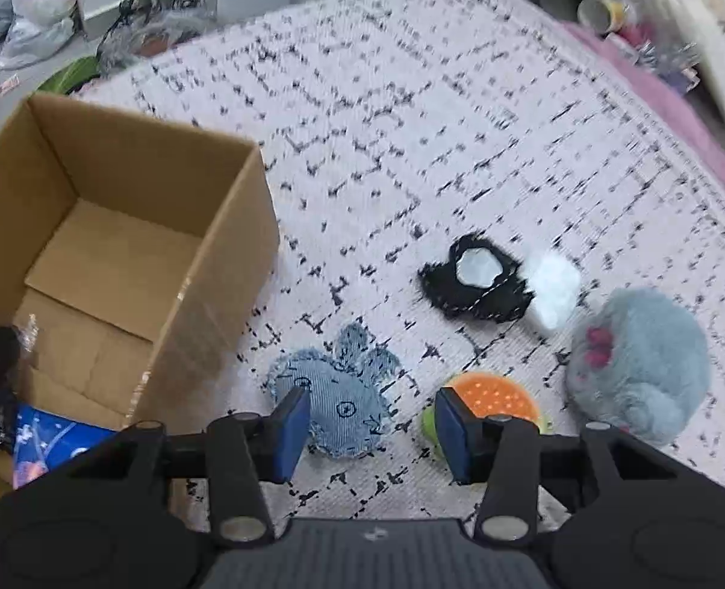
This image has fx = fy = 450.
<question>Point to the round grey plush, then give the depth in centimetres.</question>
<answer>(638, 364), 20 cm</answer>
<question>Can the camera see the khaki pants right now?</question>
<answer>Nope.</answer>
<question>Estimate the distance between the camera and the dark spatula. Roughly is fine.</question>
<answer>No dark spatula in view, so I can't say.</answer>
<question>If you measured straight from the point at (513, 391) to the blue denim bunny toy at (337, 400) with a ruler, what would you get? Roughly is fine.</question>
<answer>~9 cm</answer>
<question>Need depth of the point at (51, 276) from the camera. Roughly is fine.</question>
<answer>Close to 23 cm.</answer>
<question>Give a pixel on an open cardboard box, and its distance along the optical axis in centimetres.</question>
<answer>(217, 262), 17 cm</answer>
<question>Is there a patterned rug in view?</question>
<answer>Yep.</answer>
